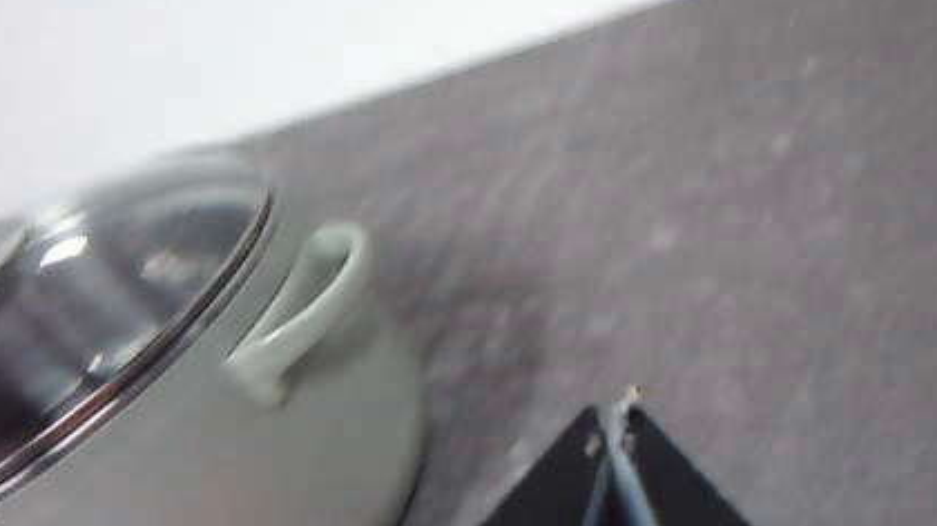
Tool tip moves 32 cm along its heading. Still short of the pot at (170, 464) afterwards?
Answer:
no
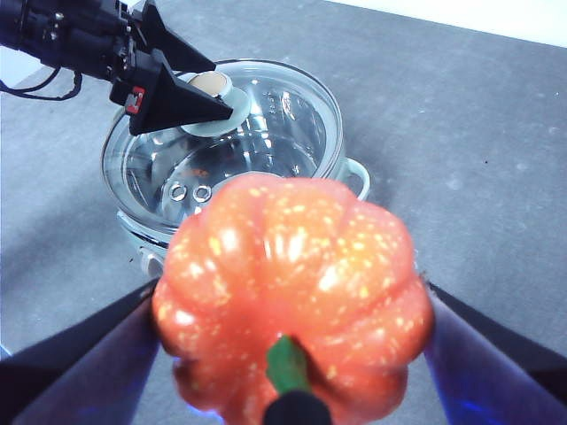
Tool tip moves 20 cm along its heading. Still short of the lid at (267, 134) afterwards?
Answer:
yes
